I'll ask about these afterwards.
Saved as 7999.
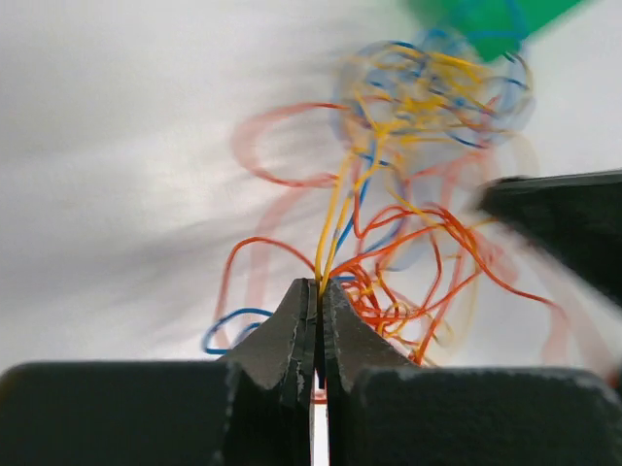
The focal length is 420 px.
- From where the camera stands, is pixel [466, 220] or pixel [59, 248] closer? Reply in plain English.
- It's pixel [59, 248].
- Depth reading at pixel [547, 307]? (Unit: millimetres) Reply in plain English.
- About 351 mm.
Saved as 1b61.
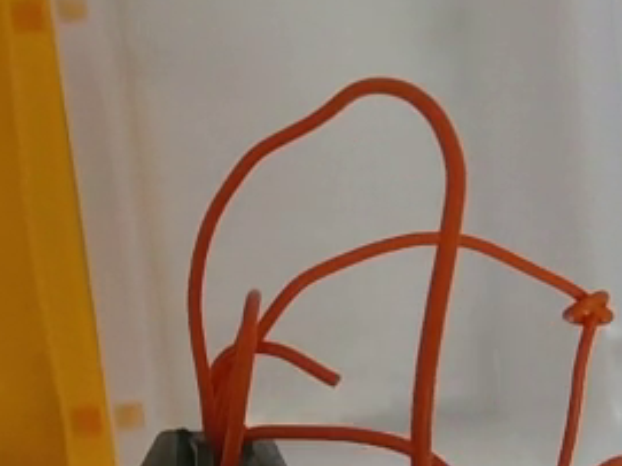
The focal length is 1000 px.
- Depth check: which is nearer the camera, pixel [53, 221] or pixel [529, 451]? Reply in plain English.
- Pixel [53, 221].
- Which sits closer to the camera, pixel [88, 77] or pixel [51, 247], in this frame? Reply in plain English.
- Looks like pixel [51, 247].
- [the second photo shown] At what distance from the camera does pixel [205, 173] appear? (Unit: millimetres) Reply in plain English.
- About 296 mm.
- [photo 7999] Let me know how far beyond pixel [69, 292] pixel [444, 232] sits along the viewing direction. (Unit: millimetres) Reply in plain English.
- by 100 mm
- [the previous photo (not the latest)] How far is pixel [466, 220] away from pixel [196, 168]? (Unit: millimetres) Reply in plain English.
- Around 187 mm.
